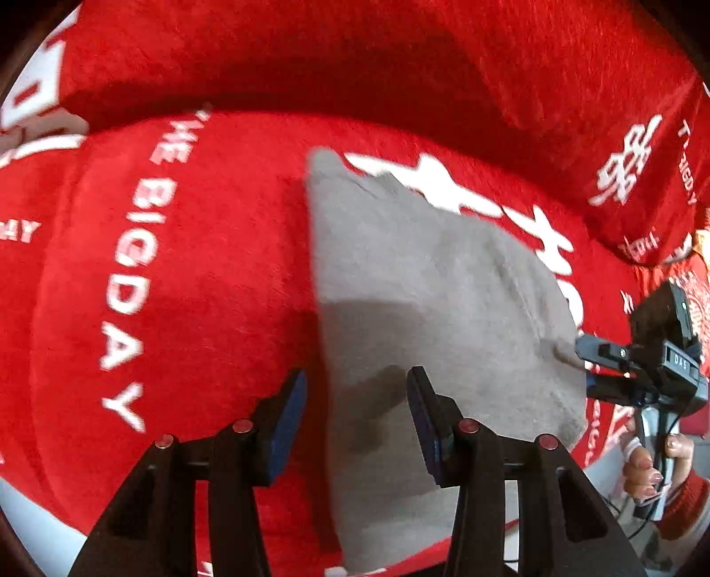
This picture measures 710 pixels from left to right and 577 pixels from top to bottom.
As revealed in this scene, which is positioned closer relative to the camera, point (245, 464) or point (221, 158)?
point (245, 464)

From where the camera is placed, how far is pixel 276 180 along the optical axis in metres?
0.196

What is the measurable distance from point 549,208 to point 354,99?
0.328 metres

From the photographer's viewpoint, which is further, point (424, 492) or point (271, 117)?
point (271, 117)

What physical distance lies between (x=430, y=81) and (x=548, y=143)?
6.51 inches

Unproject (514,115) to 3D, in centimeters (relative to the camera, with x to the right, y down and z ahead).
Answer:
(16.5, -19.5, 20.2)

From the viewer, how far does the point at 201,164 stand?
0.589 feet

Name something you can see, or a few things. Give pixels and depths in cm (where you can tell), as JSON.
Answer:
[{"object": "red plush cover", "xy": [199, 266], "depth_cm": 16.2}, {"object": "small grey garment", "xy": [426, 284], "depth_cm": 15.4}, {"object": "red cushion", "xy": [577, 88]}]

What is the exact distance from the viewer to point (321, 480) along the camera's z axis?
0.151 metres

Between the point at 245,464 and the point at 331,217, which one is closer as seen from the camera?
the point at 245,464

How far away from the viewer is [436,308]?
0.493 ft

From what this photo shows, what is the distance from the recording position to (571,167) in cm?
25.0

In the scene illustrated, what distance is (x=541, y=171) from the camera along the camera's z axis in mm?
281

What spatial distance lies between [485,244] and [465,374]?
0.102 metres

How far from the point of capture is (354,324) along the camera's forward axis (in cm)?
13.4

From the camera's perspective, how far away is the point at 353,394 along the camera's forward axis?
125mm

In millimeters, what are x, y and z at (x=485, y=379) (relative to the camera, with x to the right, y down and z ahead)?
(77, 46, 147)

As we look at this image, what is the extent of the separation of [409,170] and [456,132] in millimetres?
91
